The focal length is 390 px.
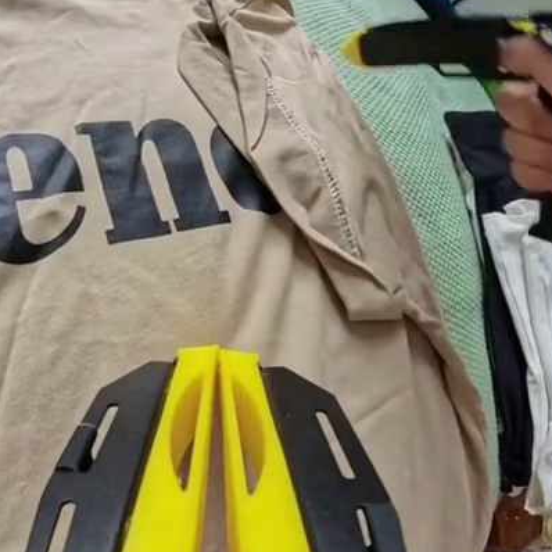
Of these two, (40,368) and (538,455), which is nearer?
(40,368)

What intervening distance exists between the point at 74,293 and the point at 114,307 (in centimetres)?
1.8

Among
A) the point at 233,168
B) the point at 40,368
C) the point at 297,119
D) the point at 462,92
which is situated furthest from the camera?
the point at 462,92

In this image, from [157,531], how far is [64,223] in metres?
0.136

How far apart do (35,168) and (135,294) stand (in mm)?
74

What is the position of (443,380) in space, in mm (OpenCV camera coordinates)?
(131, 74, 279)

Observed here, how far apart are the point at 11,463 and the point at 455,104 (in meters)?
0.689

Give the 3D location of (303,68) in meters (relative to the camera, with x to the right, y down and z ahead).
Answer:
(0.026, -0.174, 0.311)

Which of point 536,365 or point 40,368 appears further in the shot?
point 536,365

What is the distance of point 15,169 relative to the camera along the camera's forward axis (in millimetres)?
146

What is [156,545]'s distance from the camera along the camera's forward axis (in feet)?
0.188

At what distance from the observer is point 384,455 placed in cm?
21.9

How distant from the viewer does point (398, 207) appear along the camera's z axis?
30.2 centimetres

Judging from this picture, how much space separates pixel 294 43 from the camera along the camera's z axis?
0.325 metres

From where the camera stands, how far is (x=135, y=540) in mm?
58

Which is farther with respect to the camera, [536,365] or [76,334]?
[536,365]

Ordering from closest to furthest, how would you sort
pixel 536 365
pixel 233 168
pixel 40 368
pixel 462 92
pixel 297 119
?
1. pixel 40 368
2. pixel 233 168
3. pixel 297 119
4. pixel 536 365
5. pixel 462 92

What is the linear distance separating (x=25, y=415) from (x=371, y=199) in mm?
253

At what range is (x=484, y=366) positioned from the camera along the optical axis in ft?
1.135

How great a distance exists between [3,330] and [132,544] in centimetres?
10.5

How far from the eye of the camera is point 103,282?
154 millimetres

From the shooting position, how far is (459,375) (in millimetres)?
279

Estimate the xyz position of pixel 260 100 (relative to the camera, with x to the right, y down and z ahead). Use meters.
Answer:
(-0.008, -0.120, 0.257)
